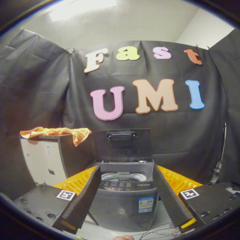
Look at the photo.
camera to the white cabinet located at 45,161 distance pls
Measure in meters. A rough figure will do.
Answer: 0.40 m
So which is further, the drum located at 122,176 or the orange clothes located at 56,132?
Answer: the drum
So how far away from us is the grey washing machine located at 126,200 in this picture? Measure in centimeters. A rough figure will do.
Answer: 30 cm
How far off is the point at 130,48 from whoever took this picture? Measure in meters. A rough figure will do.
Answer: 0.89 m
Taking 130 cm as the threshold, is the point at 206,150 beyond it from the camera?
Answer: no
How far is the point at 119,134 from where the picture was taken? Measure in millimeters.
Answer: 631 mm
